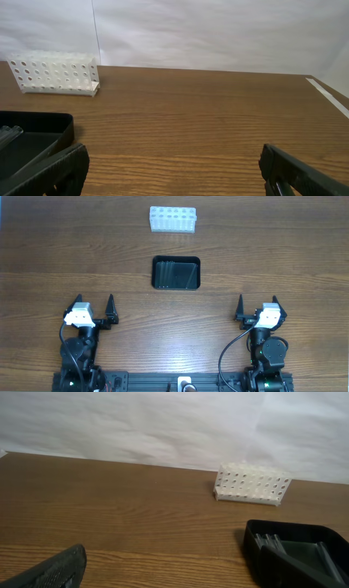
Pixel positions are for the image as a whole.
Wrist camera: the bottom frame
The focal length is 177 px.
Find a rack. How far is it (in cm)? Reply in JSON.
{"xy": [251, 484], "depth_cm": 46.1}
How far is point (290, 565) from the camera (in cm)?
7.2
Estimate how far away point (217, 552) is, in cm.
31.9
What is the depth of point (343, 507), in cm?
52.1
